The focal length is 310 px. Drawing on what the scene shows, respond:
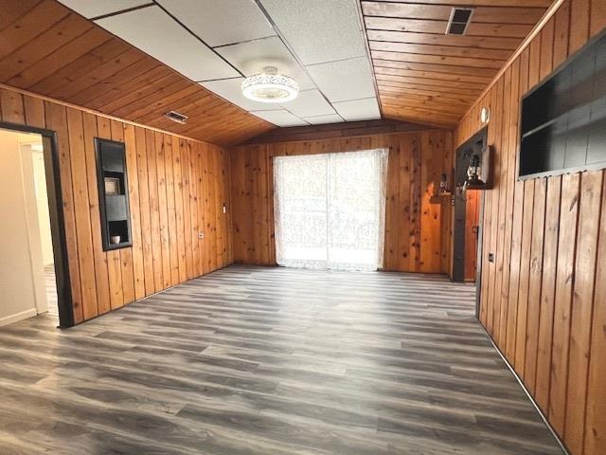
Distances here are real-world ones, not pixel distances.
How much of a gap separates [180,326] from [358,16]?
317 cm

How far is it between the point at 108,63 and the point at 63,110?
0.95m

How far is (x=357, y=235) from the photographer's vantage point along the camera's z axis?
5.59 metres

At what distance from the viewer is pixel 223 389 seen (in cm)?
217

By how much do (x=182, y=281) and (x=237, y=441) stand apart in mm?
3669

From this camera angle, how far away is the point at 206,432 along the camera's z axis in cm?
177

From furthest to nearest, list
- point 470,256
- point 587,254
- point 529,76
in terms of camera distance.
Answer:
1. point 470,256
2. point 529,76
3. point 587,254

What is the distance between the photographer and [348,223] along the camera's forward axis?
18.4 feet

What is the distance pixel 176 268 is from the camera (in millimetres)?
4883

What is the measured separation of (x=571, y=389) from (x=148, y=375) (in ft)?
8.63

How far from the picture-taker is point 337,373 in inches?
92.0

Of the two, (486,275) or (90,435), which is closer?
(90,435)

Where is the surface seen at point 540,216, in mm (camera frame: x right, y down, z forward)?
(1448, -66, 1920)

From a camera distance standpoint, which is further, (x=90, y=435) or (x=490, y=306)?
(x=490, y=306)

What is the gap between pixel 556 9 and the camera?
1.74 meters

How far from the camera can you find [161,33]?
2334mm

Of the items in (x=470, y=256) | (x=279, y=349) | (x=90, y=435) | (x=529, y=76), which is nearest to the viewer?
(x=90, y=435)

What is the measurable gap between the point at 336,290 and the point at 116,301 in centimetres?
281

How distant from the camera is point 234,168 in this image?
6254mm

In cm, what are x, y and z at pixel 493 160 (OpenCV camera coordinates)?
(172, -60, 284)

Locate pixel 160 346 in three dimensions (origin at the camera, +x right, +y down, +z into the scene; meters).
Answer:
(-1.28, 1.07, 2.82)

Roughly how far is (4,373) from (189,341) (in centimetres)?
134

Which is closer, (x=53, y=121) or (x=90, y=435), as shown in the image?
(x=90, y=435)
